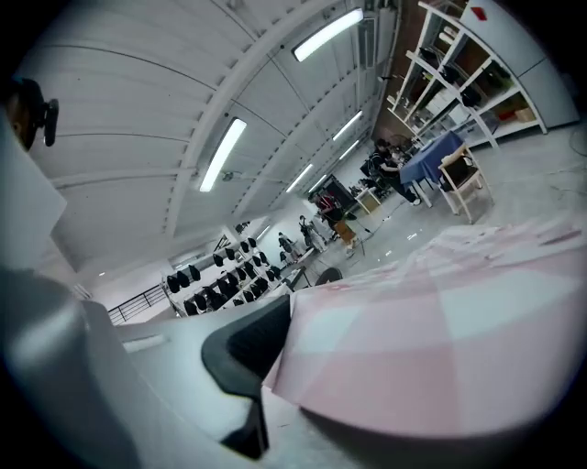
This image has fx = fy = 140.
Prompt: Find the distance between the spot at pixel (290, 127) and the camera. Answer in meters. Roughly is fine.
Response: 2.5m

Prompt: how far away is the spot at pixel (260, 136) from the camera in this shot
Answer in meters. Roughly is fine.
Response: 2.2m

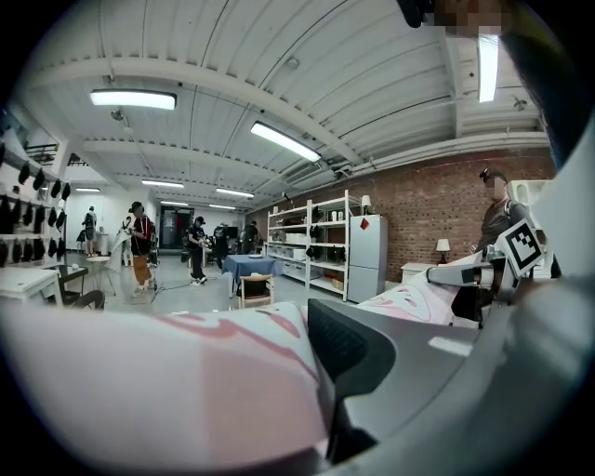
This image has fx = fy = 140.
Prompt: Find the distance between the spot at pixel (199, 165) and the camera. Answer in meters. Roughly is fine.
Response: 2.9m

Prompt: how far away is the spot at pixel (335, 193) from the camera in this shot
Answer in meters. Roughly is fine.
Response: 3.3m

